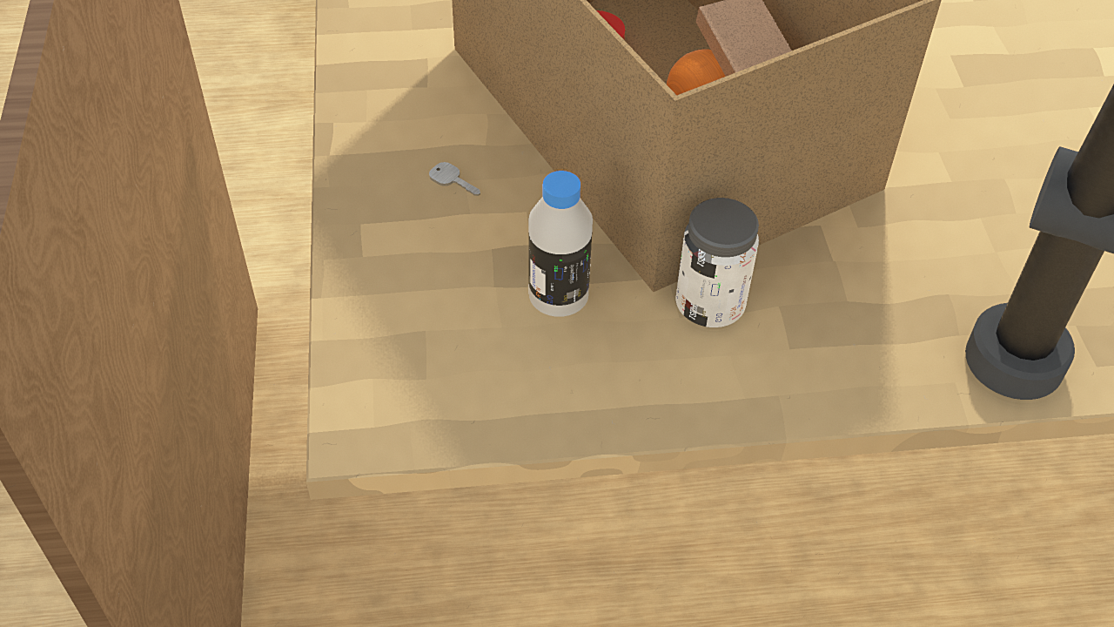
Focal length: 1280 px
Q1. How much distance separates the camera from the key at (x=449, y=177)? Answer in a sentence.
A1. The camera is separated from the key at (x=449, y=177) by 47.6 inches.

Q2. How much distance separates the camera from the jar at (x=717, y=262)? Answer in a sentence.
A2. The camera is separated from the jar at (x=717, y=262) by 40.7 inches.

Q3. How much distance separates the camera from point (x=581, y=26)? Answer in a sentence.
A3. The camera is separated from point (x=581, y=26) by 41.3 inches.

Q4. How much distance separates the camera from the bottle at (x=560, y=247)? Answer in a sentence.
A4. The camera is separated from the bottle at (x=560, y=247) by 40.9 inches.

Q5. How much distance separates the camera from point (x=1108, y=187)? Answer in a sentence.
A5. The camera is separated from point (x=1108, y=187) by 34.2 inches.

